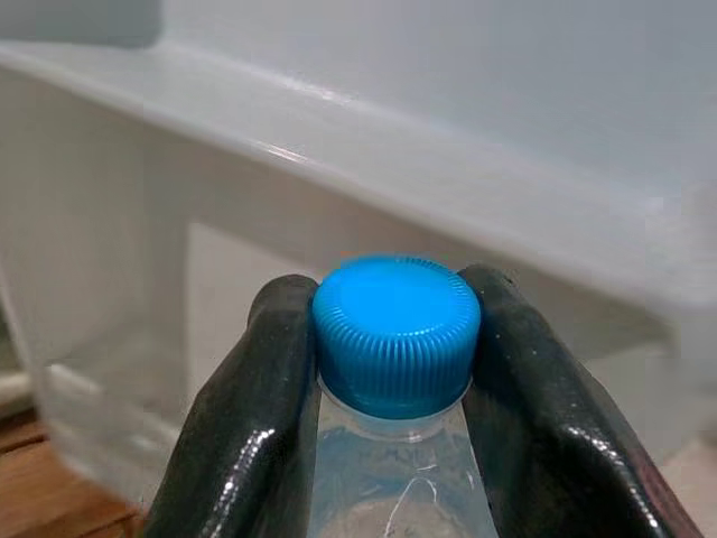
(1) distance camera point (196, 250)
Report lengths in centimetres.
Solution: I'd say 32.4 centimetres.
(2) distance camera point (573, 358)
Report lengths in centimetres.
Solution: I'd say 6.7 centimetres.
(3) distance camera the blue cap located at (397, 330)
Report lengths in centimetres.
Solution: I'd say 7.2 centimetres.
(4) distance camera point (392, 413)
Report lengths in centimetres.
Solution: I'd say 7.7 centimetres.
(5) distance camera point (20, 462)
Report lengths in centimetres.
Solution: I'd say 47.9 centimetres.
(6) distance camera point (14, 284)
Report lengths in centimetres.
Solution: I'd say 28.8 centimetres.
